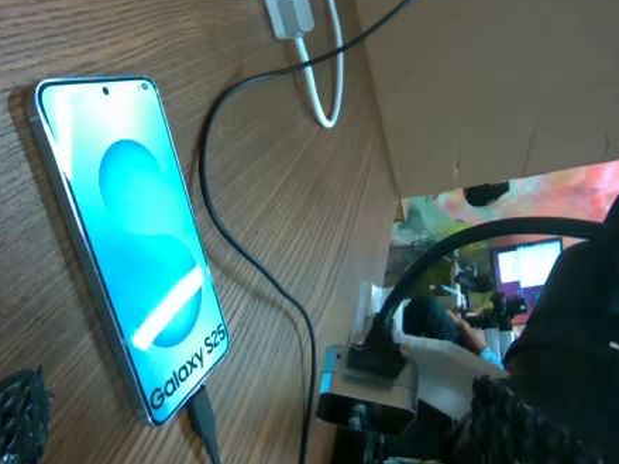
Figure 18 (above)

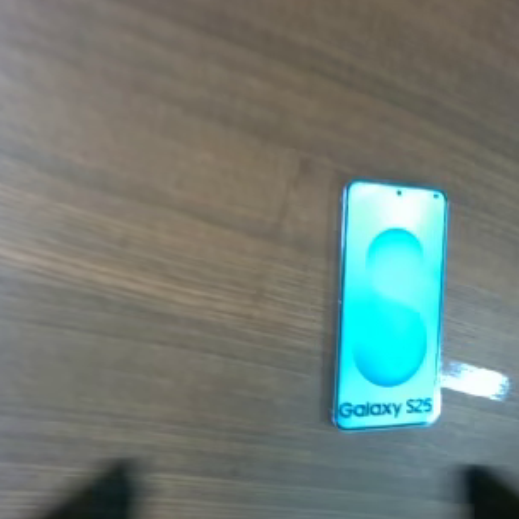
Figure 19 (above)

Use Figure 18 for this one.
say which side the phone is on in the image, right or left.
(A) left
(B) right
A
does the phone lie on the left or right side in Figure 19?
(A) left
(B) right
B
